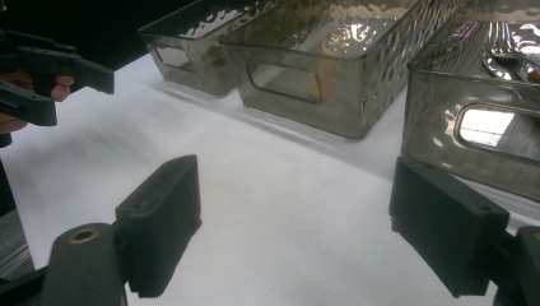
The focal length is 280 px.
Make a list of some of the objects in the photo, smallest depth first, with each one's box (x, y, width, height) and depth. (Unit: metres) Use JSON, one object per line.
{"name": "gray transparent plastic bin", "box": [402, 0, 138, 201], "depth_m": 0.150}
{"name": "gray transparent plastic bin", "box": [222, 0, 243, 139], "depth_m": 0.198}
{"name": "metal fork", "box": [489, 22, 51, 60], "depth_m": 0.279}
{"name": "gray transparent plastic bin", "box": [139, 0, 134, 96], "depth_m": 0.319}

